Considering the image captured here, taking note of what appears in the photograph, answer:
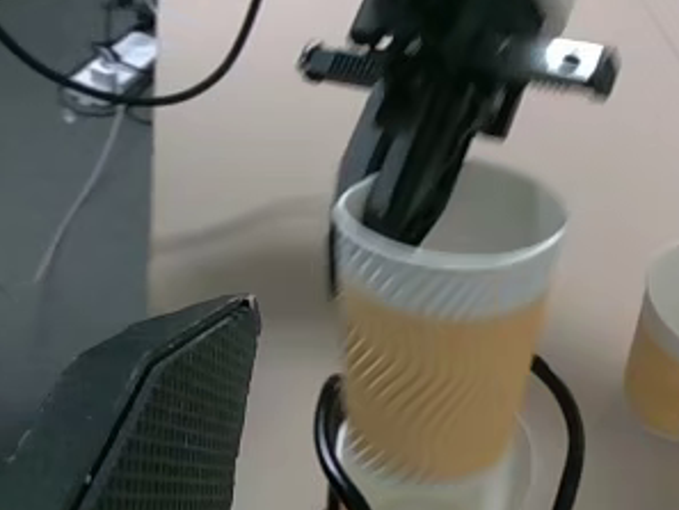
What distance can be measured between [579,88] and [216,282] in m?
0.279

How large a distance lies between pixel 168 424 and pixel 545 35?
0.784 ft

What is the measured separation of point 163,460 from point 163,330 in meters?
0.015

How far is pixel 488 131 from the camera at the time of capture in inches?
11.60

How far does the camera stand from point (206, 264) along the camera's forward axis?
0.508m

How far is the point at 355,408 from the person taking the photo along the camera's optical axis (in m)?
0.293

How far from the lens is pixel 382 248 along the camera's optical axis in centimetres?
25.0

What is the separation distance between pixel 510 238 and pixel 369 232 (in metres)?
0.058

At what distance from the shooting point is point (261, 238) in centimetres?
52.3

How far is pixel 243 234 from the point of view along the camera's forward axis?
523 mm

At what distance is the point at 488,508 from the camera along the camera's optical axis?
0.309 meters

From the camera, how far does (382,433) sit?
0.946ft

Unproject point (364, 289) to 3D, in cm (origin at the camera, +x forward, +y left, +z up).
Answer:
(25.7, -0.7, -1.0)

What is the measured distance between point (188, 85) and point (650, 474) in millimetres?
372

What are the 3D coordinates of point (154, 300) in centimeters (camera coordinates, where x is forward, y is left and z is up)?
(49.1, 9.4, -2.3)

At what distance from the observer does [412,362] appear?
264 millimetres

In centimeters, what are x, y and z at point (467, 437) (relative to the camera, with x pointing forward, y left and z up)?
(28.5, -4.0, -5.7)

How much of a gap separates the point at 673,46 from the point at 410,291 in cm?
53.1
